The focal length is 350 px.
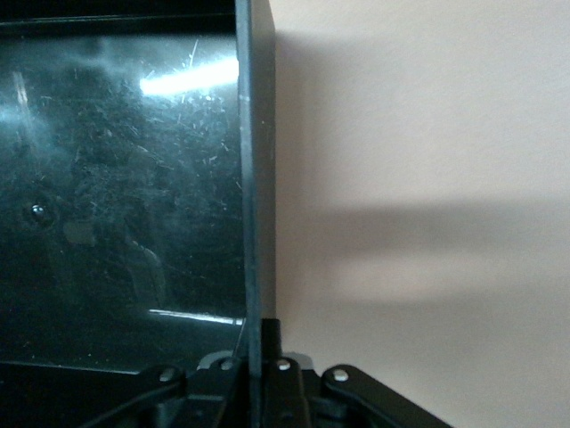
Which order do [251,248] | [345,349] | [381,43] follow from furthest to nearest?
[345,349]
[381,43]
[251,248]

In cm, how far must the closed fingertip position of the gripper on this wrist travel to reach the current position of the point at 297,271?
6.0

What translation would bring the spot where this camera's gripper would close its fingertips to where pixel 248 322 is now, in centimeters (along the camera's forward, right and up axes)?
(-4.6, -0.2, 2.3)

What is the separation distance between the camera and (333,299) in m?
0.213

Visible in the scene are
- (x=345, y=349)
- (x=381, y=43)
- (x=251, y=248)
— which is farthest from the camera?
(x=345, y=349)

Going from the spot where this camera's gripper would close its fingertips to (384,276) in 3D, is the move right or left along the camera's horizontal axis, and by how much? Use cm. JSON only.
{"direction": "right", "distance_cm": 6.9}

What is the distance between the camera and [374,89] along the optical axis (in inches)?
7.59

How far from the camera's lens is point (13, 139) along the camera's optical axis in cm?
19.9

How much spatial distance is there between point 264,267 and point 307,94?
112 millimetres

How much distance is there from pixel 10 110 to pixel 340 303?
224 millimetres

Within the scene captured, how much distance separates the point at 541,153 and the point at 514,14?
0.241 ft

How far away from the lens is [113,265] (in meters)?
0.215

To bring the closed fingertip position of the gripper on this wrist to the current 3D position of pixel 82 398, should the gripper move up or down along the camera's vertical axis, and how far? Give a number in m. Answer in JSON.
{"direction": "down", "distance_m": 0.052}

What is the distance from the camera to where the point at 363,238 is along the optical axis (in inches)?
8.07

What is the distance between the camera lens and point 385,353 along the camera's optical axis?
0.212 meters

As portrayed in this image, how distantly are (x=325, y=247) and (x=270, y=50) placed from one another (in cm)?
11.4

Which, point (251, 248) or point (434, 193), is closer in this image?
point (251, 248)

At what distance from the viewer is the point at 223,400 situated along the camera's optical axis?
9.3 centimetres

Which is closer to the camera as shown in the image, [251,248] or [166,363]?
[251,248]

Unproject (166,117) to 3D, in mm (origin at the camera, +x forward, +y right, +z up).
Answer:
(190, -66, 54)

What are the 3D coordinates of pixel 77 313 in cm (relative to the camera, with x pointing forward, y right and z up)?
(22.4, -13.8, -6.4)

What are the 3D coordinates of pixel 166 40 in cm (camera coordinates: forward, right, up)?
(18.0, -6.4, 9.2)

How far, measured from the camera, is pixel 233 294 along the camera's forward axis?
212 millimetres

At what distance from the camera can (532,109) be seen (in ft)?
0.595

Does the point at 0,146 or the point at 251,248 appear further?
the point at 0,146

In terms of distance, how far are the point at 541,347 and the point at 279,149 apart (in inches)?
7.51

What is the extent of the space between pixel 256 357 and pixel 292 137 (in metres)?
0.129
